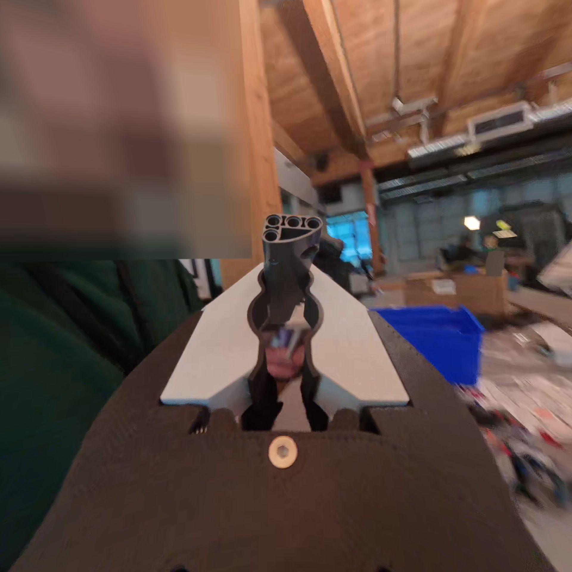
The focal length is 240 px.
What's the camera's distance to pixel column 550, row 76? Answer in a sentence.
Pixel column 550, row 76 appears at a camera distance of 10.4 feet.
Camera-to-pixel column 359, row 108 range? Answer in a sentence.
The camera is separated from pixel column 359, row 108 by 12.6 feet.
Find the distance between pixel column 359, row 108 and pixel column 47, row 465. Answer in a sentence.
The direct distance between pixel column 359, row 108 and pixel column 47, row 465 works out to 16.1 feet.
